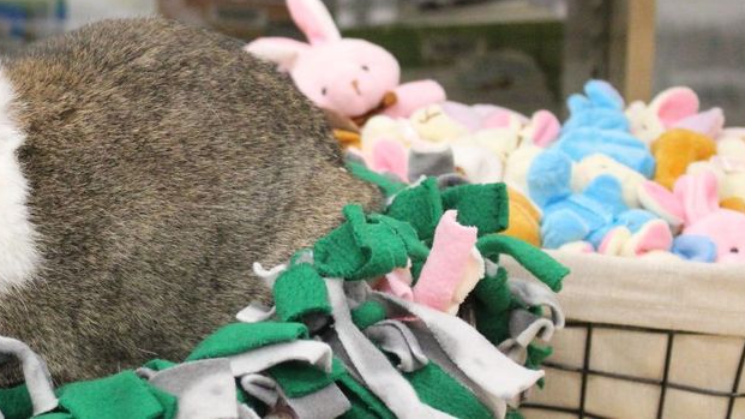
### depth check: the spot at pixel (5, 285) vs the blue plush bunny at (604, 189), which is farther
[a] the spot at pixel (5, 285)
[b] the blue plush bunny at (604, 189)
b

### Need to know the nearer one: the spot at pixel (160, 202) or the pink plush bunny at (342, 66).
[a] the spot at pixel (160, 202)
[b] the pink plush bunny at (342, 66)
a

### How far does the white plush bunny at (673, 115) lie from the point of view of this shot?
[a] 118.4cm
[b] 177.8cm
a

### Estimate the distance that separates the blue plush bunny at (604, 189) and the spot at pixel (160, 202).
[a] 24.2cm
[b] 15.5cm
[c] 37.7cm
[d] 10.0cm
a

